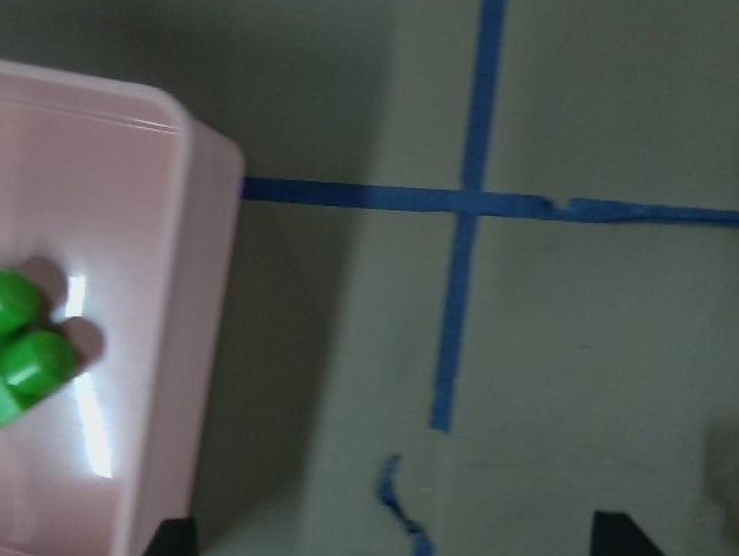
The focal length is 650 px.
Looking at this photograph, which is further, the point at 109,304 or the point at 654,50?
the point at 109,304

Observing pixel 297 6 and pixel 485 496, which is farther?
pixel 485 496

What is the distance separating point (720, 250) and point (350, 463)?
0.608ft

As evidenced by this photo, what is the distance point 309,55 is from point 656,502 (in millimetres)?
250

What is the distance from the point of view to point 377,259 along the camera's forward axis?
0.28 meters

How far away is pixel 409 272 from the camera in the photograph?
0.934 ft

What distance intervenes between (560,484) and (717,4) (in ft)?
0.69

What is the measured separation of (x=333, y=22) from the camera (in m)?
0.27

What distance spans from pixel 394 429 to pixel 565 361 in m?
0.08

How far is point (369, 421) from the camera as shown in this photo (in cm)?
29.7

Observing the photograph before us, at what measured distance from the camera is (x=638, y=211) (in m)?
0.28

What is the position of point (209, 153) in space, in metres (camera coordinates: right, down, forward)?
(-0.053, -0.041, 0.213)

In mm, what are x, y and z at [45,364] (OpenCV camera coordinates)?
(-139, 37, 271)

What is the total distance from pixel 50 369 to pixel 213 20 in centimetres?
16.4

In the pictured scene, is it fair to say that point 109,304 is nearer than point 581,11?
No

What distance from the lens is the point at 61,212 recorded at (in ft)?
0.94

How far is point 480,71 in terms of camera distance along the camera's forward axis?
0.27 metres

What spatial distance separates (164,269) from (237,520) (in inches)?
6.69

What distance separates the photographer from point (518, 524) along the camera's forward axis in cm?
30.1

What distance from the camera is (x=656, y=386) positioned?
287 millimetres

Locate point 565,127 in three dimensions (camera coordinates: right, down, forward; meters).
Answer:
(0.081, -0.062, 0.272)
